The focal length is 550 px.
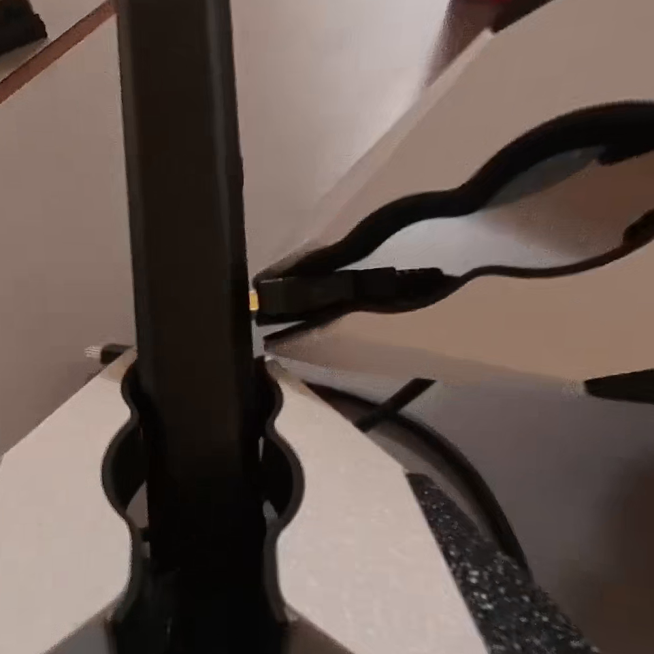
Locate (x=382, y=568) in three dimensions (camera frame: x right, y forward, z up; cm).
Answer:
(0.7, 7.6, -3.4)

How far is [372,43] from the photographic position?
33.7 cm

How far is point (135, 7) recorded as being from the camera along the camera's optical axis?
0.385ft

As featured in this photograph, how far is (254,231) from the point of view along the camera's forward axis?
0.834 feet

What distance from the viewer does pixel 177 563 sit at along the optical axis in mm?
103

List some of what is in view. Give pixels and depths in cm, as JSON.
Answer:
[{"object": "long black USB hub", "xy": [177, 186], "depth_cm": 11.3}, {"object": "plug", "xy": [313, 296], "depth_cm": 12.6}]

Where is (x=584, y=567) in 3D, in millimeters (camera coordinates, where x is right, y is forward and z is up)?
(71, 168, -71)

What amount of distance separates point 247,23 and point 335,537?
1.156 ft

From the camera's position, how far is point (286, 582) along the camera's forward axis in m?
0.070

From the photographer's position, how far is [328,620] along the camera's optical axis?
66 mm

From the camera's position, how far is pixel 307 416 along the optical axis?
109 millimetres

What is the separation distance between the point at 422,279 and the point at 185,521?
0.075m

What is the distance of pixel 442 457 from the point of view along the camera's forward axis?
0.189m
